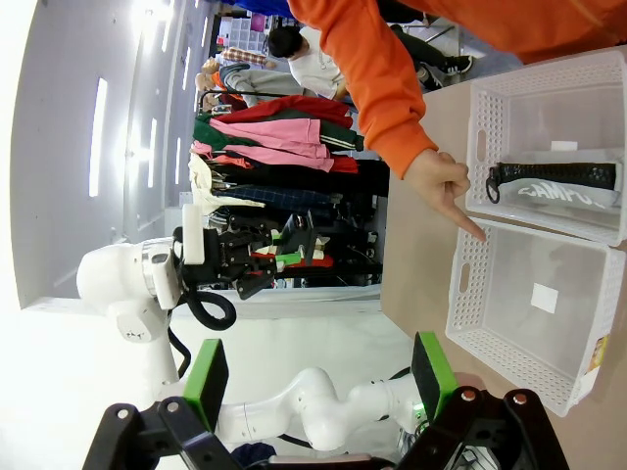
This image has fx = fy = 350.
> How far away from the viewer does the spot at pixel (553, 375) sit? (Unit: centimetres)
40.2 centimetres or so.
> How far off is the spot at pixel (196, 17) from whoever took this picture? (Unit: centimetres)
I'd say 459.4 centimetres.
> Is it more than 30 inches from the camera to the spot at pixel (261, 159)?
yes
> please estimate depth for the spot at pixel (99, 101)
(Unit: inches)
I'd estimate 106.0 inches.
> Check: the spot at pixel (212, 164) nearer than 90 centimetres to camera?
no
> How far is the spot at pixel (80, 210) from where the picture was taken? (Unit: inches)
Depth: 101.3 inches.
